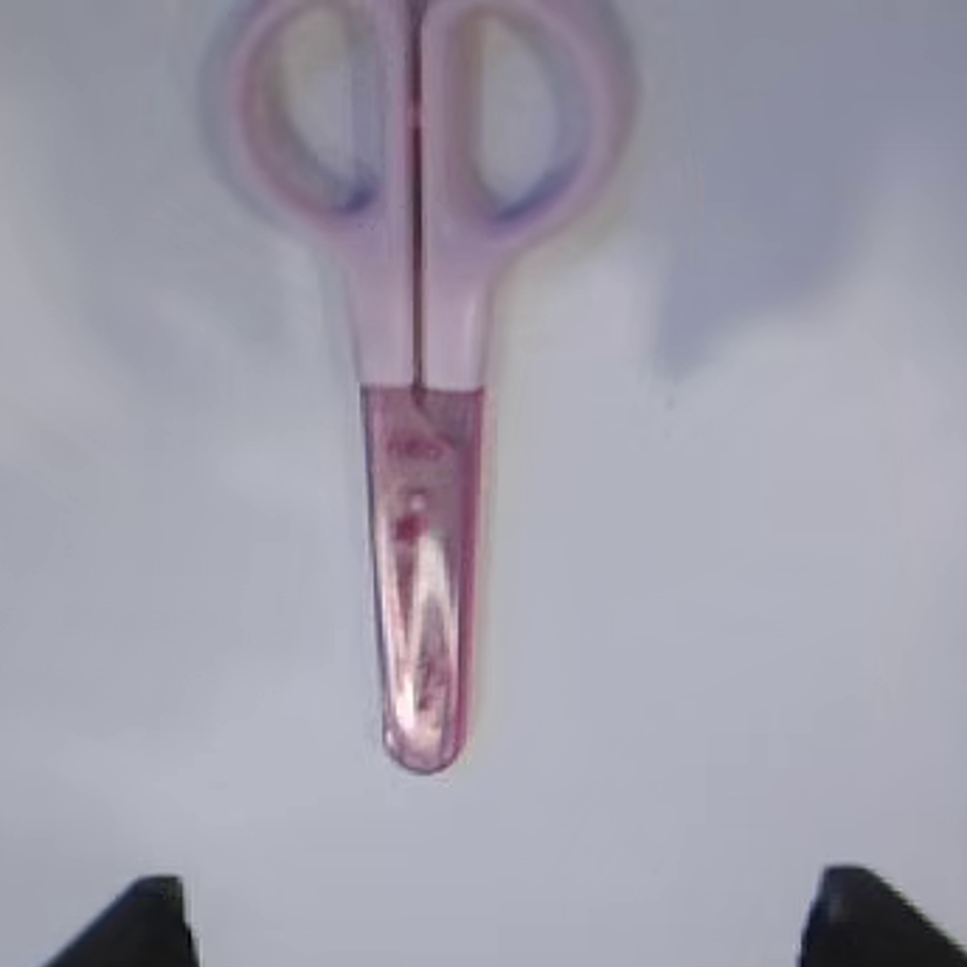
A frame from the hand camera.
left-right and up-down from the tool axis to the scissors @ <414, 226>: Left by 0.3 inches, up by 1.7 inches.
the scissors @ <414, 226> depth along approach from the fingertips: 4.0 inches.
